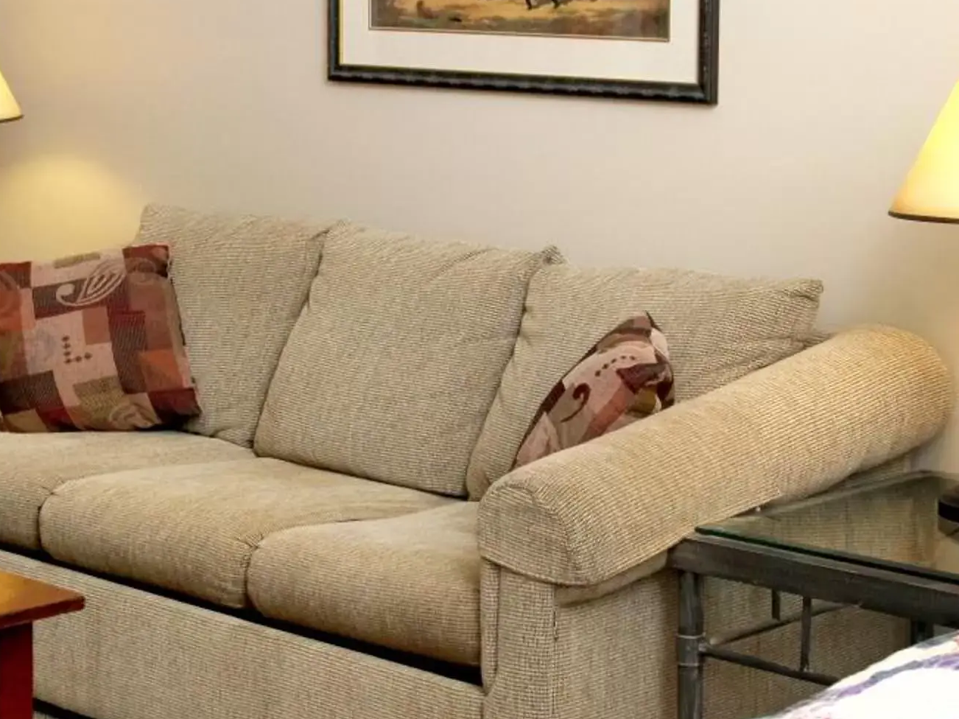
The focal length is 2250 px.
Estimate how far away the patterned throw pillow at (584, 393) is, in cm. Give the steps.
Opposite edges: (513, 458), (673, 391)
Real span ~ 28.2 cm
Span in pixels = sqrt((673 - 513)**2 + (458 - 391)**2) = 173 px
Distance = focal length * real span / span in pixels = 2250 * 28.2 / 173 = 366.8 cm
